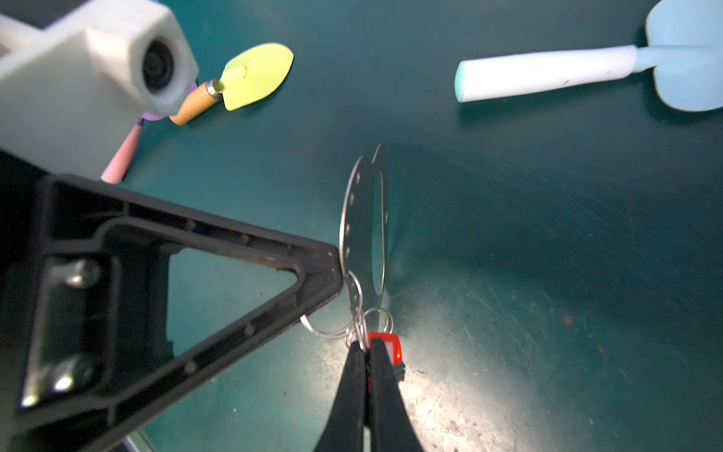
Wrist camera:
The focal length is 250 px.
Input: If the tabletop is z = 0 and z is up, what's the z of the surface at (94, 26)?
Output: 6.9 inches
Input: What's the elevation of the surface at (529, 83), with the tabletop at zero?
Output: 0.8 inches
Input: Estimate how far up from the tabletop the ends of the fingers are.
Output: 4.3 inches
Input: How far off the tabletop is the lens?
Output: 8.0 inches
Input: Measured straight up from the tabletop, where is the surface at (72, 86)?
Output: 7.0 inches
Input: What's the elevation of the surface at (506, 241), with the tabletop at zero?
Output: 0.0 inches
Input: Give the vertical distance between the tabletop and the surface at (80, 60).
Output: 7.0 inches
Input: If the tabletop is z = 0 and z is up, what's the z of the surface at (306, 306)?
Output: 5.1 inches
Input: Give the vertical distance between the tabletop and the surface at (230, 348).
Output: 5.7 inches
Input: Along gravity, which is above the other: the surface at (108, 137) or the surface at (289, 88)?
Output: The surface at (108, 137)
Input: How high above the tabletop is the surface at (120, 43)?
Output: 6.8 inches
